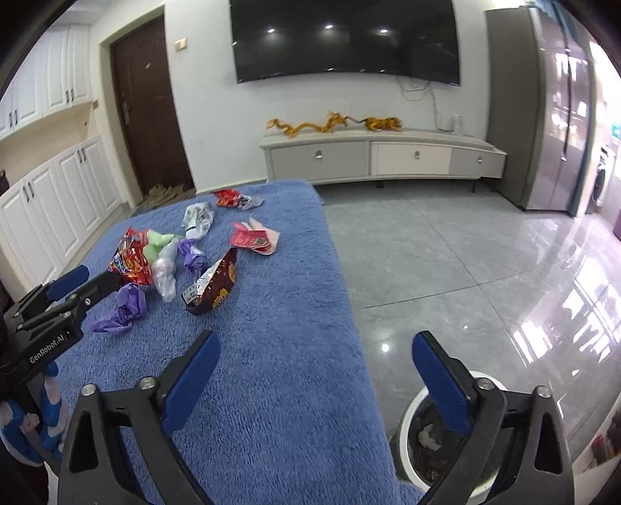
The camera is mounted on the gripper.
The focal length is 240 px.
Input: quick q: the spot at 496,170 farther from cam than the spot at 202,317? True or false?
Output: True
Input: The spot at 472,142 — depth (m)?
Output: 1.31 m
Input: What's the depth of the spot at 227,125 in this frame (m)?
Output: 1.33 m
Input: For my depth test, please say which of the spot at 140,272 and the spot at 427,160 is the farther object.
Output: The spot at 427,160
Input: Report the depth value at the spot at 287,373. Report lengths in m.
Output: 0.19 m
